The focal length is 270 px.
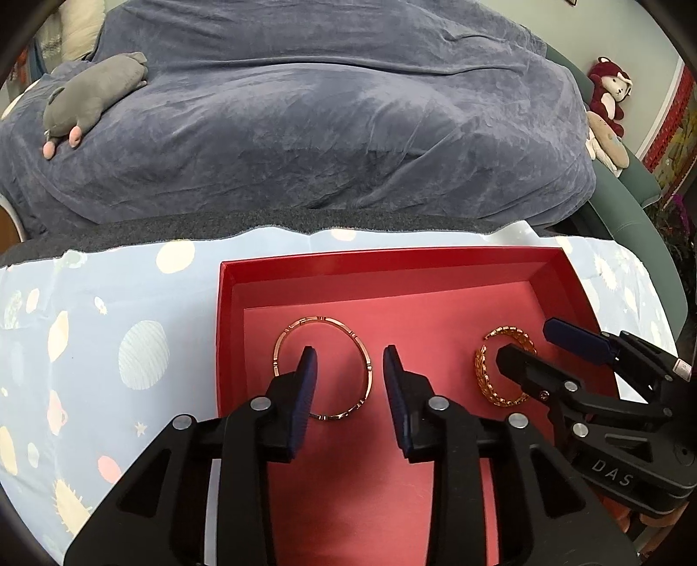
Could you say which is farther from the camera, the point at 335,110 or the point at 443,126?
the point at 443,126

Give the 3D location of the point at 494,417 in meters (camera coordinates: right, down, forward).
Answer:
(0.096, 0.089, 0.142)

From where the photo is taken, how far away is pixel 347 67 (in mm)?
627

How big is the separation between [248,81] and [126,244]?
592 millimetres

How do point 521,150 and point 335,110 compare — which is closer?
point 335,110

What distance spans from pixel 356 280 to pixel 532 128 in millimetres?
949

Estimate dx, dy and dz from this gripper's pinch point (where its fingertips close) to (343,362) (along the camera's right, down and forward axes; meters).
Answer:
(-0.003, 0.012, 0.020)

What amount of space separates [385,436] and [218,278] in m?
0.147

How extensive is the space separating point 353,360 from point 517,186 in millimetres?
812

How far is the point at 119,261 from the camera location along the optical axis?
0.160 meters

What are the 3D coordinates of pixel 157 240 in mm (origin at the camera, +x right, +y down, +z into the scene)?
(-158, -35, 179)

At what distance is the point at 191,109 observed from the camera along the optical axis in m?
0.440

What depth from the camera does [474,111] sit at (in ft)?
1.989

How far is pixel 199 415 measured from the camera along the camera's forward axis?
12.1cm

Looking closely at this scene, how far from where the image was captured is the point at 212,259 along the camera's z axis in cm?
17.7

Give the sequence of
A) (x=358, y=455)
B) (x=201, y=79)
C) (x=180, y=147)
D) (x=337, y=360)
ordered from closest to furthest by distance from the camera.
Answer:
(x=358, y=455) → (x=337, y=360) → (x=180, y=147) → (x=201, y=79)

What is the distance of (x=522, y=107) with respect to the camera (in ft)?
2.177

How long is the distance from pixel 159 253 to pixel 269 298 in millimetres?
108

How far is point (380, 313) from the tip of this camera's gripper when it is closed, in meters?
0.048

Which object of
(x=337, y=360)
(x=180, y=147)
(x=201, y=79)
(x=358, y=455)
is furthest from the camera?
(x=201, y=79)

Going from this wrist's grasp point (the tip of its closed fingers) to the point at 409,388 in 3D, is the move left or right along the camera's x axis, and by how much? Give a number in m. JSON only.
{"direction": "right", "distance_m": 0.021}

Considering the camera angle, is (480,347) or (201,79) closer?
(480,347)

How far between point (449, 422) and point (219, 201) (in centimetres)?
67.0

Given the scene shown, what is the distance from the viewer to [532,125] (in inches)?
25.53

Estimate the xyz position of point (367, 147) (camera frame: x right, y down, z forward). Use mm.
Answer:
(43, -306, 553)

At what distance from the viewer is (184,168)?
1.603ft

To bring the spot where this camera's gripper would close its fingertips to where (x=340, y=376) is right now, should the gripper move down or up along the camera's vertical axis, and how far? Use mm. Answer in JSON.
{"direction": "down", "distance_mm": 19}
